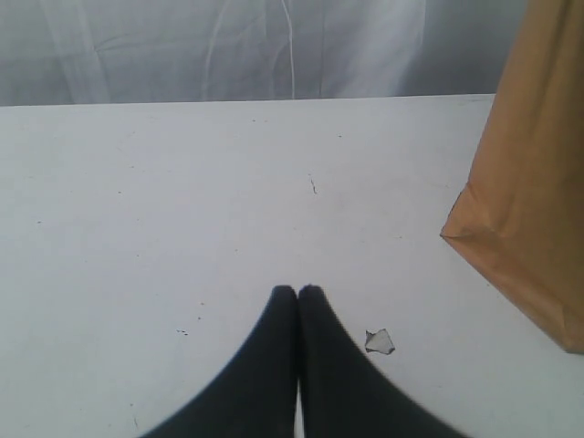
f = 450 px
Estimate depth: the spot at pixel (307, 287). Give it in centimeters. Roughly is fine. 36
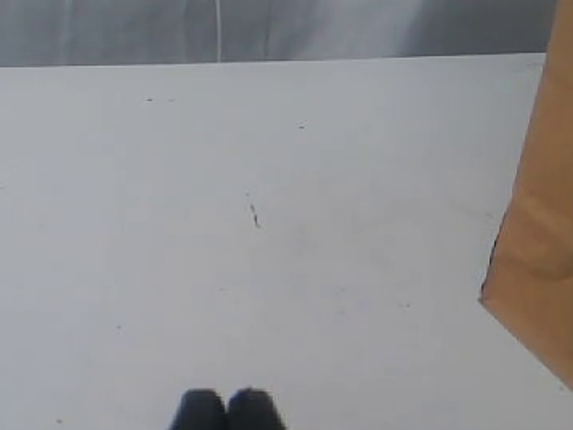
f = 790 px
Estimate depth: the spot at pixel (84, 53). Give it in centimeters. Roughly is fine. 75
